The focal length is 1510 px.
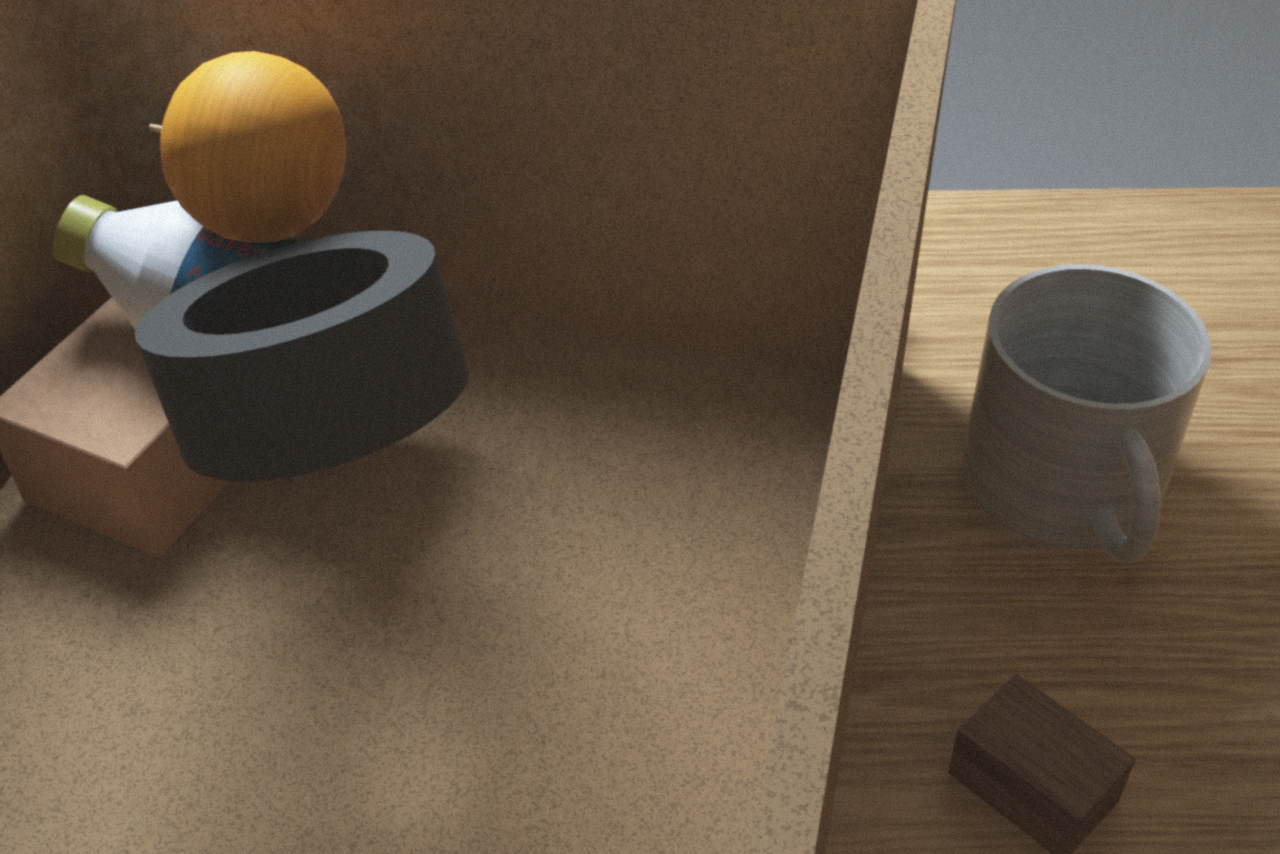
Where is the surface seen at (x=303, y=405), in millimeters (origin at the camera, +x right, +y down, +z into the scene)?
(-113, -7, 504)

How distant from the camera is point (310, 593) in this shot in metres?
0.633

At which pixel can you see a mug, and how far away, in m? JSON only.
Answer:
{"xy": [1072, 444], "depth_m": 0.605}

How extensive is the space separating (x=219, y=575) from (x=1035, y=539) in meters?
0.350

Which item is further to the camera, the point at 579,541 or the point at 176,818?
the point at 579,541

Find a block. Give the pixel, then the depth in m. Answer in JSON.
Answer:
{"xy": [1040, 766], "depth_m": 0.538}

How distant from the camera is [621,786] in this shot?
0.566 m

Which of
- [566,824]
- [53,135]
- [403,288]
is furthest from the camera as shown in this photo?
[53,135]

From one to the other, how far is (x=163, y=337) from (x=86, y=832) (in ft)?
0.616

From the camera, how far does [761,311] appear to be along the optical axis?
0.706 meters

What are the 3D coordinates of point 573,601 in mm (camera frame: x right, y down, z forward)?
(-28, 73, 628)

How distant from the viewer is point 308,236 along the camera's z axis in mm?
739

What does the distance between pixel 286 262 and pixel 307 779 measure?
7.75 inches

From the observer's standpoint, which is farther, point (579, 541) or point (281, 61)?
point (579, 541)

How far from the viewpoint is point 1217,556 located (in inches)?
25.31

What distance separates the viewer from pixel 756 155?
0.646 metres

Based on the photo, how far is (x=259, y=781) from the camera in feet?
1.870

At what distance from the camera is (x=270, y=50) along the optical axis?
665 millimetres

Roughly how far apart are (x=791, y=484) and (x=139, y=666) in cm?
28.6
